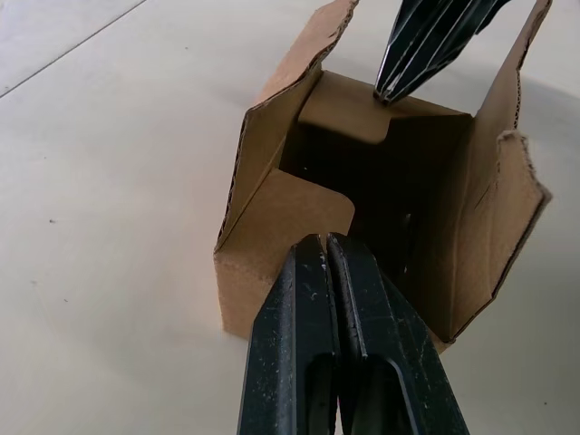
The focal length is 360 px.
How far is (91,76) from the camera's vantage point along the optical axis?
0.205m

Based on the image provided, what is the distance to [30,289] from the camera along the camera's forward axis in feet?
0.440

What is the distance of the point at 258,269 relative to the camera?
10.1 cm

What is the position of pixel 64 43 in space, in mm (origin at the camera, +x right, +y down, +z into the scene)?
(-140, -107, 218)

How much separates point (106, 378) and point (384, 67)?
14.7 centimetres

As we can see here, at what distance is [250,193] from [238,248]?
0.055 ft

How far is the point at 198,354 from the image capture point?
5.02 inches

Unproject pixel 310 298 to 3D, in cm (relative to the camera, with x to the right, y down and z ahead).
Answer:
(0.4, 1.5, 6.5)

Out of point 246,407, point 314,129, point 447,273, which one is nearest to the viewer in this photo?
point 246,407

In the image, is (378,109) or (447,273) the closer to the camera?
(447,273)

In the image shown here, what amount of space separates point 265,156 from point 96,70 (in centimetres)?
16.4

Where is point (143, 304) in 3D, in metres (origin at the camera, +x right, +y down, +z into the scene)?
(-0.056, 0.034, 0.137)

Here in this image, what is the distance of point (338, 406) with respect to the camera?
0.199ft

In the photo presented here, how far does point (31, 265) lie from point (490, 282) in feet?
0.520

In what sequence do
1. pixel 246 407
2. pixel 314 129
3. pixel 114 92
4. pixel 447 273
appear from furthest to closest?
pixel 114 92
pixel 314 129
pixel 447 273
pixel 246 407

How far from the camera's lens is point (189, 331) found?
132mm

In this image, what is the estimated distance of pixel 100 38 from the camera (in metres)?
0.225

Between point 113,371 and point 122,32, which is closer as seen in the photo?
point 113,371

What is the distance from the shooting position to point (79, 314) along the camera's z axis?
13.2 centimetres

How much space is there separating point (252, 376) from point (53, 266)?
12.3 centimetres

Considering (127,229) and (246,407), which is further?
(127,229)

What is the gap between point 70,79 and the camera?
0.202m
